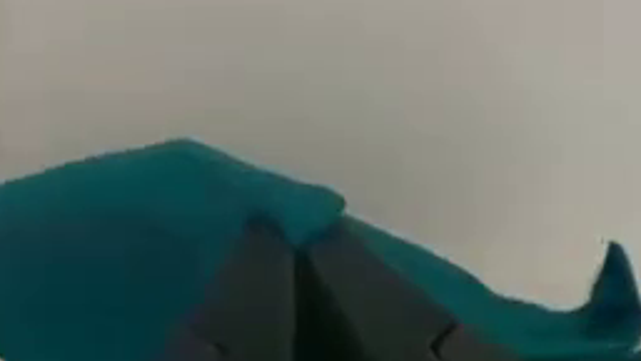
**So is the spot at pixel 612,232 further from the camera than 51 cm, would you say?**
no

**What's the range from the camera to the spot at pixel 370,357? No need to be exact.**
7 cm or so.

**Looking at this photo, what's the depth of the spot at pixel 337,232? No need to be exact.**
10 cm or so.

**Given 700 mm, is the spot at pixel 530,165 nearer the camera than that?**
yes

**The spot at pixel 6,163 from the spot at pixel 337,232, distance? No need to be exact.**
About 22 cm, straight-line.

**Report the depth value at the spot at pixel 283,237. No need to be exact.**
Its depth is about 10 cm.

